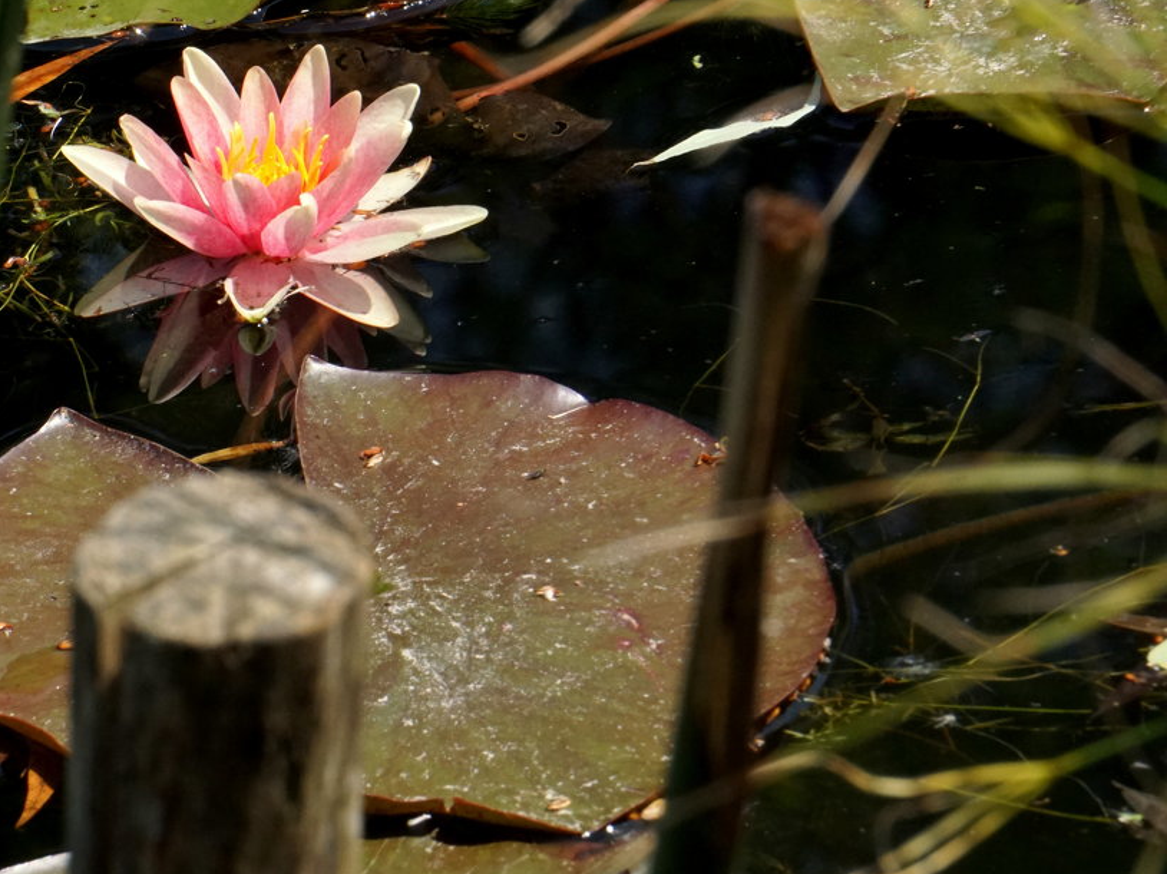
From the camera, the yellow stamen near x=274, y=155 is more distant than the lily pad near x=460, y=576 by 9.8 centimetres.
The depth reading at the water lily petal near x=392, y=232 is 66.6 centimetres.
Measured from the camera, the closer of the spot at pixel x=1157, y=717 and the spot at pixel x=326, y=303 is the spot at pixel x=1157, y=717.
